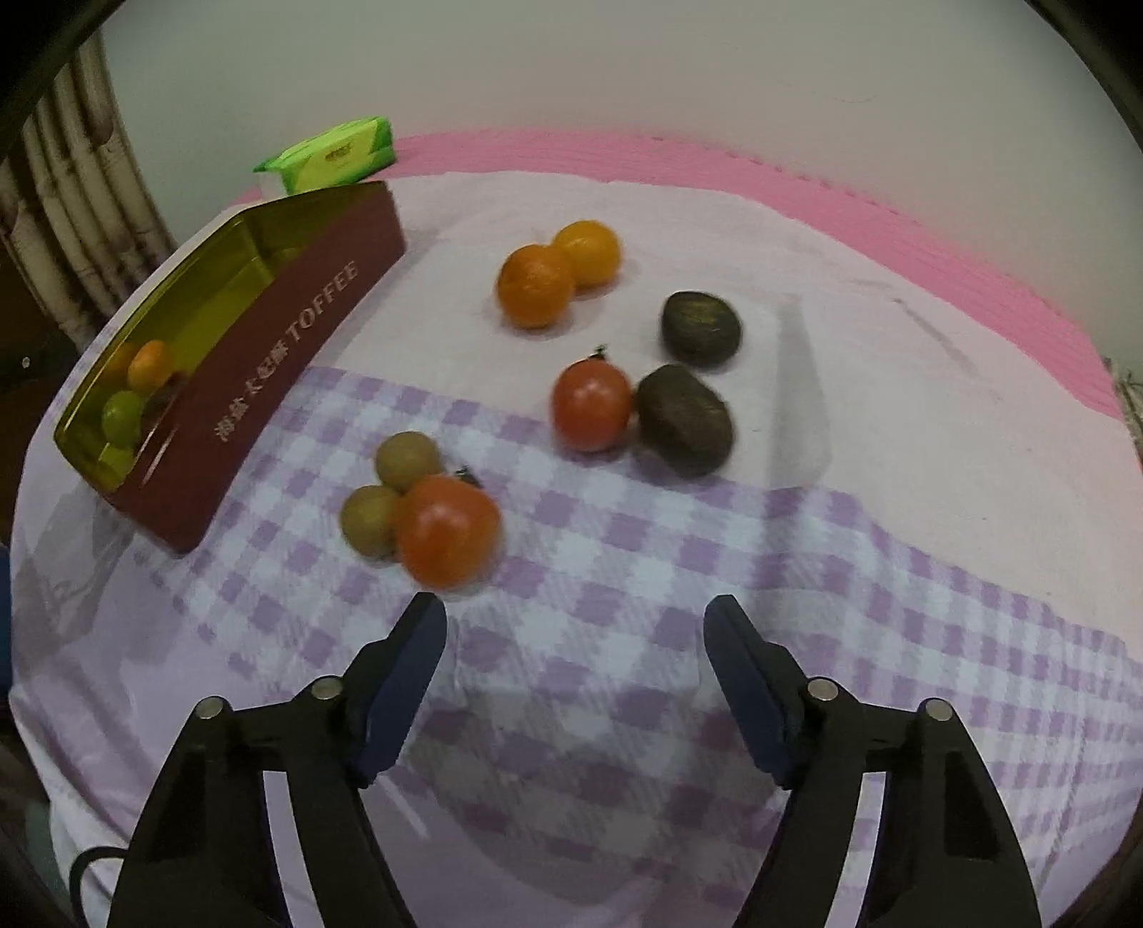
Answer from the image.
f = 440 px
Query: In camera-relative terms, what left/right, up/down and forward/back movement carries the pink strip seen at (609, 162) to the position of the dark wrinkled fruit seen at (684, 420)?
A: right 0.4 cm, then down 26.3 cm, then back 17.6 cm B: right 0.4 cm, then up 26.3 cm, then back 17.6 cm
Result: A
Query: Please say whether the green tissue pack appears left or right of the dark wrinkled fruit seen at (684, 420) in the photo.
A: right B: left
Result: B
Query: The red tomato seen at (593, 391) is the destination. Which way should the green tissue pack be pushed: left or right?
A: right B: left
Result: A
